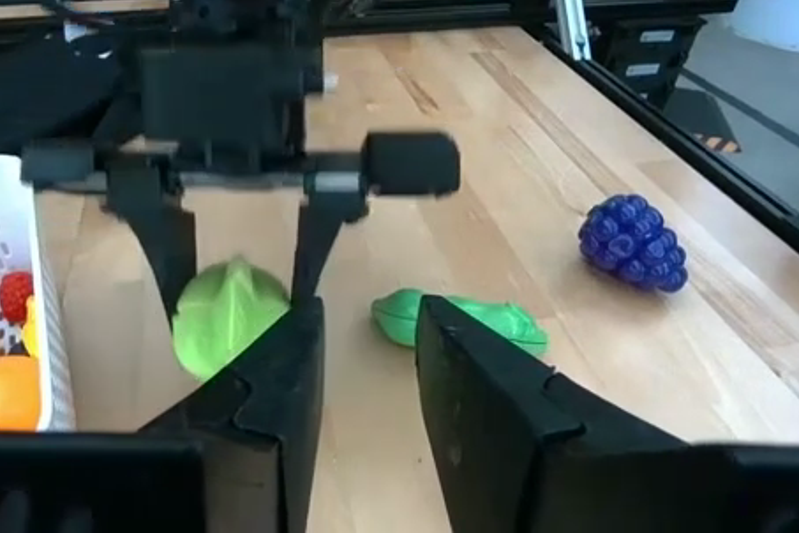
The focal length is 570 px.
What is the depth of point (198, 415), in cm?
6.1
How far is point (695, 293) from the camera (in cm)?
34.4
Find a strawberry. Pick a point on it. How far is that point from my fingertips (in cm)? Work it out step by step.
Where the fingertips would meet: at (368, 321), depth ≈ 11.0 cm
Strawberry: at (14, 292), depth ≈ 31.1 cm
Forward = object depth − fingertip depth = 31.1 − 11.0 = 20.1 cm
Right of the fingertips ≈ -17.5 cm
Down from the fingertips ≈ 2.0 cm
Total distance = √(forward² + right² + down²) = √(20.1² + (-17.5)² + 2.0²) = 26.7 cm
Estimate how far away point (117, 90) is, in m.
0.484
